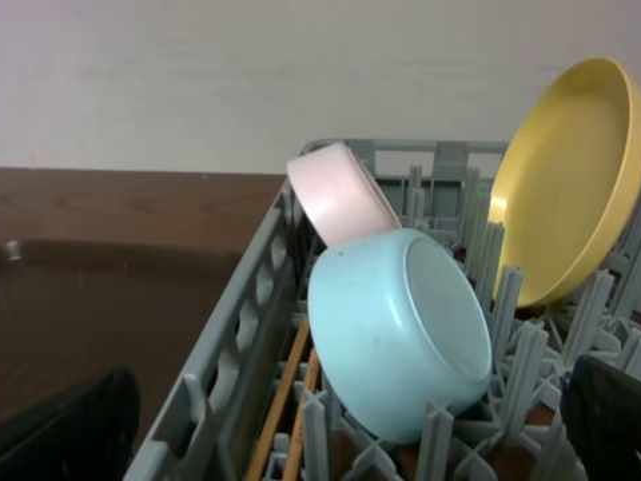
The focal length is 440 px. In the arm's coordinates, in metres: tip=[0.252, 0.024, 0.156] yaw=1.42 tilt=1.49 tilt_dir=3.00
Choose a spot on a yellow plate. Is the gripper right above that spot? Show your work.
Yellow plate: at (576, 161)
Where the gripper would land: below the image
Offset right in the image ≈ 0.167 m
Offset up in the image ≈ 0.240 m
Image right, in the arm's axes = (cos(yaw), sin(yaw)) = (cos(1.42), sin(1.42)) = (0.150, 0.989)
Image up, in the arm's axes = (-sin(yaw), cos(yaw)) = (-0.989, 0.150)
Move = offset right × image right + offset up × image up = 0.167 × (0.150, 0.989) + 0.240 × (-0.989, 0.150) = (-0.212, 0.201) m
Target = tip + move = (0.252, 0.024) + (-0.212, 0.201) = (0.040, 0.225) m
Distance to move = √((-0.212)² + 0.201²) = 0.292 m
Lined up (within 0.02 m)? 0.292 ≥ 0.02, so no
